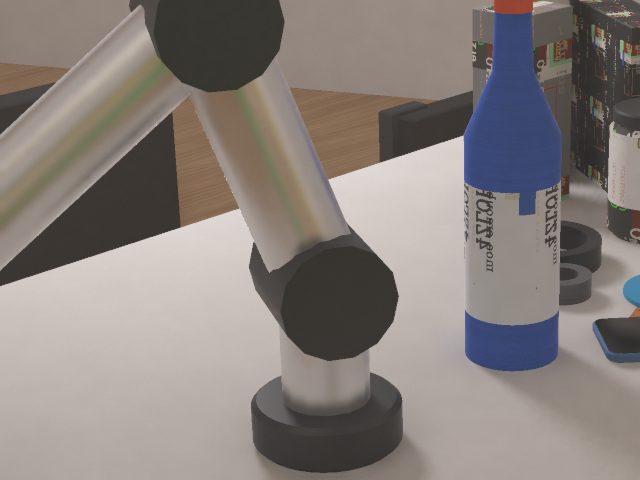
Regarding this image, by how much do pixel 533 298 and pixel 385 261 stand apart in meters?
0.282

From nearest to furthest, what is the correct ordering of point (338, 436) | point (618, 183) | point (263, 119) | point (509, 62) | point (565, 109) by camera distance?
point (263, 119)
point (338, 436)
point (509, 62)
point (618, 183)
point (565, 109)

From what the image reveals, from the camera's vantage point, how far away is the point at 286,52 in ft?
15.234

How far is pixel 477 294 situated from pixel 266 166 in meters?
0.278

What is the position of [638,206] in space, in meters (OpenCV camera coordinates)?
(0.304, -0.032, 1.497)

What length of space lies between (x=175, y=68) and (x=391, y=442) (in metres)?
0.320

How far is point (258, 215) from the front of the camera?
1.062m

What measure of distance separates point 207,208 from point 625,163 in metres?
2.231

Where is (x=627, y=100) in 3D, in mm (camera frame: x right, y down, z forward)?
(299, -136, 1526)

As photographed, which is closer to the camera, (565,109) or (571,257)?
(571,257)

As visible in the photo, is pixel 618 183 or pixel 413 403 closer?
pixel 413 403

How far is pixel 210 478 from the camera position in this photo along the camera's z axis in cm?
110.8

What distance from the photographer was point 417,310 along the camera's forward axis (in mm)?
1381

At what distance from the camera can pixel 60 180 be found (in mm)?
1011

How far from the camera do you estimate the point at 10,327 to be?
1379 millimetres

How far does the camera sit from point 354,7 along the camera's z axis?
4.498 m

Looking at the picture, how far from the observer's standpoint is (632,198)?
1498 mm
